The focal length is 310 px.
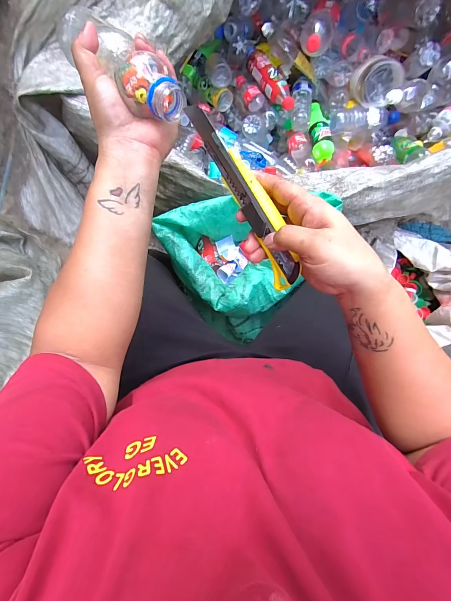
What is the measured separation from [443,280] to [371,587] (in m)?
0.818

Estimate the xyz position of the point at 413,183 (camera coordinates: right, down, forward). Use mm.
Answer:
(358, -224, 589)

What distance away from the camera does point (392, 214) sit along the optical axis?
0.651 meters

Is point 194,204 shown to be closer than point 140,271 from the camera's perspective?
No

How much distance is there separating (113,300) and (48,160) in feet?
2.161

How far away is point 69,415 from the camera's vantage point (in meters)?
0.222

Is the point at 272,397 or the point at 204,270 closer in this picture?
the point at 272,397

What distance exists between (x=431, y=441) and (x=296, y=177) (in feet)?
1.678

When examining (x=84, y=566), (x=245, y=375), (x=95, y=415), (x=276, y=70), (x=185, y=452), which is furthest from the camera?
(x=276, y=70)

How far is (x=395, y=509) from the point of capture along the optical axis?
18.4 centimetres

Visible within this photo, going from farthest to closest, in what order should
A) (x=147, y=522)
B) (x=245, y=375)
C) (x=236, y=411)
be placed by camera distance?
(x=245, y=375)
(x=236, y=411)
(x=147, y=522)

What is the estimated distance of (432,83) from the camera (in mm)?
728

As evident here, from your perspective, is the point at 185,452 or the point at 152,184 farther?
the point at 152,184

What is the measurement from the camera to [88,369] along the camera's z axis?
10.85 inches

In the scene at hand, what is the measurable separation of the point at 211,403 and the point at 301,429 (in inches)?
3.17

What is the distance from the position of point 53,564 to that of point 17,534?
1.18 inches

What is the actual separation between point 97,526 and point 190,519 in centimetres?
5.0

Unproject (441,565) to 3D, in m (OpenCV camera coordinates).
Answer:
(0.108, 0.133, 0.154)

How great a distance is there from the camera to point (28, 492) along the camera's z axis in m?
0.168

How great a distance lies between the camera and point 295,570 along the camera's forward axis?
0.160 m

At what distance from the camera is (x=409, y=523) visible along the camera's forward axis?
17.6 cm

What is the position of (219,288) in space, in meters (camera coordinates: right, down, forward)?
(-0.011, -0.021, 0.541)

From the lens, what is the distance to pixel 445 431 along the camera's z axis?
0.859 feet
